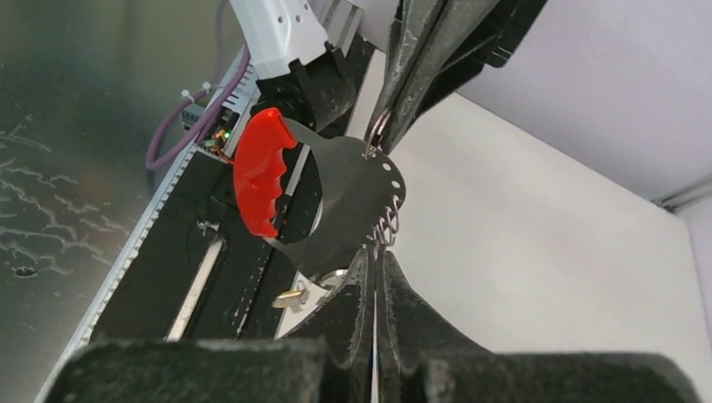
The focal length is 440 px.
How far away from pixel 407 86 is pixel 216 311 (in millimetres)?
335

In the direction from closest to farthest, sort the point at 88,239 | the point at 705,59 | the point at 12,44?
the point at 88,239 → the point at 12,44 → the point at 705,59

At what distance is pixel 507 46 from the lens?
0.21 metres

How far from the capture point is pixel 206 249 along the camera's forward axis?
0.45 meters

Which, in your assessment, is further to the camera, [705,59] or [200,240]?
[705,59]

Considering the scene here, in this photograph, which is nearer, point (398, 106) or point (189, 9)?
point (398, 106)

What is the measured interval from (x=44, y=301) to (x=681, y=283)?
0.92m

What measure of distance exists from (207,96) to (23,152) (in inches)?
7.39

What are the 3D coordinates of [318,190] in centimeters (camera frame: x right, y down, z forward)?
(-4.5, -1.4, 54.4)

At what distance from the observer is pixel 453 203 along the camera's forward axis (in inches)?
24.14

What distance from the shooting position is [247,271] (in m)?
0.46

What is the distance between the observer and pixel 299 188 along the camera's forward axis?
0.53 metres

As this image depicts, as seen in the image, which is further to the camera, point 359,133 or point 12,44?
point 359,133

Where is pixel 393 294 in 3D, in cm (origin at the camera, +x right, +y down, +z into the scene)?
(0.9, 2.1, 10.0)

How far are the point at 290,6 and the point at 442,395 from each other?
406mm

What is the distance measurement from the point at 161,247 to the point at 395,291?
1.268 feet

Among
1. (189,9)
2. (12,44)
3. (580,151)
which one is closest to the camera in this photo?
(12,44)

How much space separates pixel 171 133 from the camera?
491 mm

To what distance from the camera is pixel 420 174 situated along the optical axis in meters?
0.61

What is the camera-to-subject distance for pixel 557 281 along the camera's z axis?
2.059 ft

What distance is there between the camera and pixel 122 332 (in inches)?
15.37

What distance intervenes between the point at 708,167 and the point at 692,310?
0.27m

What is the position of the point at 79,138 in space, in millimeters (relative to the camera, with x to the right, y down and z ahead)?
(-274, -63, 449)
